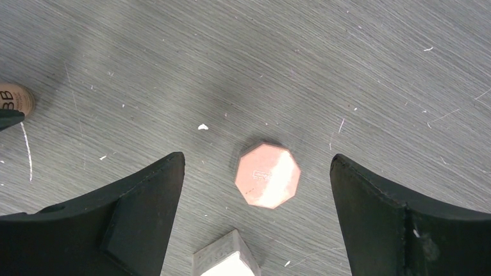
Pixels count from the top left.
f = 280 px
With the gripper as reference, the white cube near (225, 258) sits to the left.
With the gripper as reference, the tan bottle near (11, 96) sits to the left.
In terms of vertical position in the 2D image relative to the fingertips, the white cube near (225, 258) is further down.
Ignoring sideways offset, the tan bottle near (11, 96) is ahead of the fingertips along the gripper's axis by 9.2 cm.
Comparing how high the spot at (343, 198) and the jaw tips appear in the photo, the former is lower.
